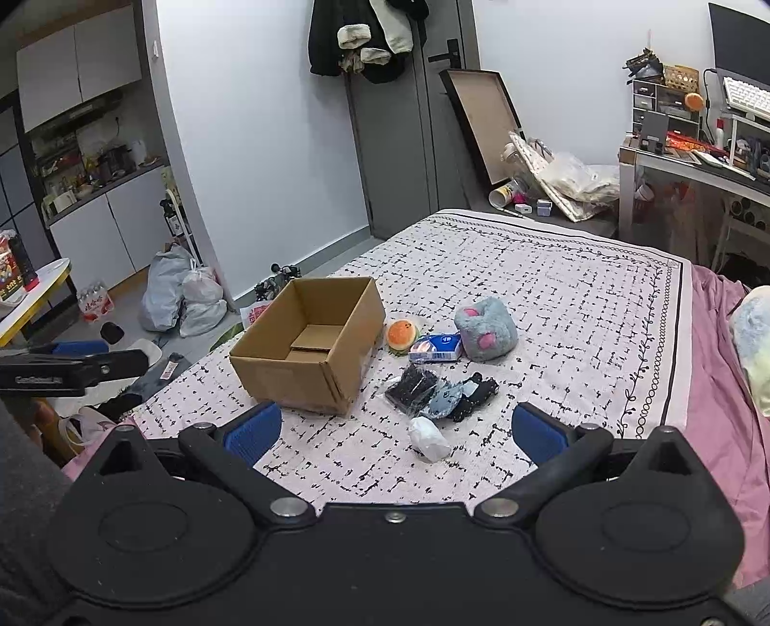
Operator: Imagine the robot picked up the orange burger plush at (403, 334) and placed it at the white roll. Would it have moved the object closer to the camera or farther from the camera?
Robot: closer
Operator: With the gripper camera view in mind, would the grey-pink plush at (485, 329) be wider than 4.7 cm? (Y/N)
Robot: Y
Operator: Image-space vertical direction needed to move the white roll onto the grey-pink plush at (485, 329): up or down?
Robot: up
Operator: The orange burger plush at (403, 334) is the goal: which vertical direction on screen gets the white roll there?
Robot: up
